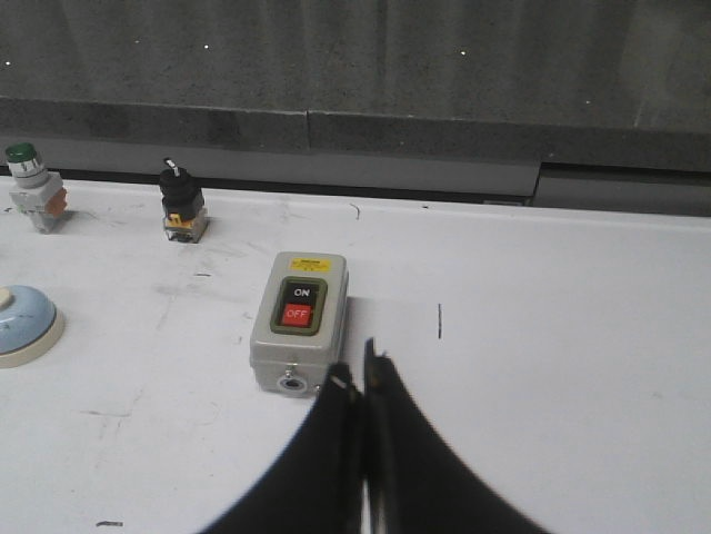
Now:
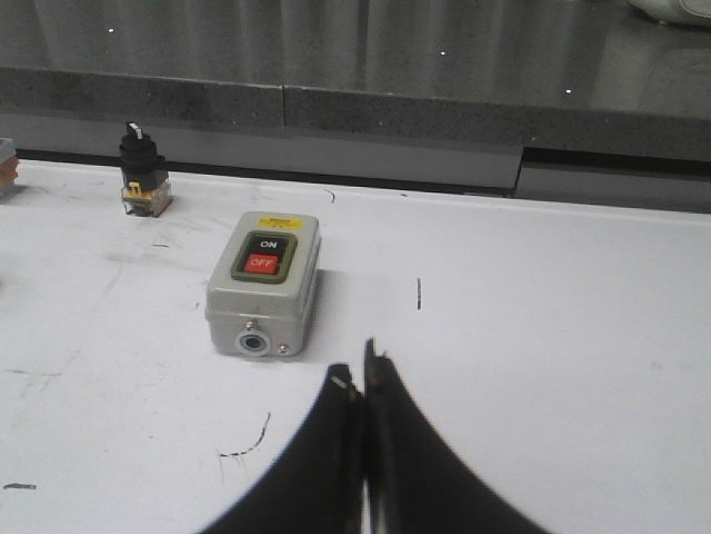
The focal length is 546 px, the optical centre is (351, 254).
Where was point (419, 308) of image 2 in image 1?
[440, 337]
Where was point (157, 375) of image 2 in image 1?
[211, 413]
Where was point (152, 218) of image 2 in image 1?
[192, 244]
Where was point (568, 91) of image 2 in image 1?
[586, 102]
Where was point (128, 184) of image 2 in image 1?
[169, 215]
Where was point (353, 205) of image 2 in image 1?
[377, 220]
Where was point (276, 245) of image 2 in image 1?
[308, 293]
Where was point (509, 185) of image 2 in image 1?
[528, 193]
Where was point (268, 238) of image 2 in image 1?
[301, 285]
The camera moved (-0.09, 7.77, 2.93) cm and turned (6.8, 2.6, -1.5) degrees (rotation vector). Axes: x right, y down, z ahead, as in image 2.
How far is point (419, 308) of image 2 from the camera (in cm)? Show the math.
In image 1: (440, 337)
Lens distortion: small
Without the rotation = (440, 337) rotated by (-6.8, -2.6, 1.5) degrees = (414, 406)
Disparity in y = 406 − 308 = 98 px
Pixels from centre = 406 − 254 = 152 px
Depth = (focal length × move down − pixels from centre × move ahead) ÷ disparity = (546 × 7.77 − 152 × 2.93) ÷ 98 = (4242.42 − 445.36) ÷ 98 = 3797.06 ÷ 98 = 38.7 cm
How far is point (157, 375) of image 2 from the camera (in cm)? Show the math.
In image 1: (211, 413)
Lens distortion: small
Without the rotation = (211, 413) rotated by (-6.8, -2.6, 1.5) degrees = (172, 485)
Disparity in y = 485 − 375 = 110 px
Pixels from centre = 485 − 254 = 231 px
Depth = (focal length × move down − pixels from centre × move ahead) ÷ disparity = (546 × 7.77 − 231 × 2.93) ÷ 110 = (4242.42 − 676.83) ÷ 110 = 3565.59 ÷ 110 = 32.4 cm
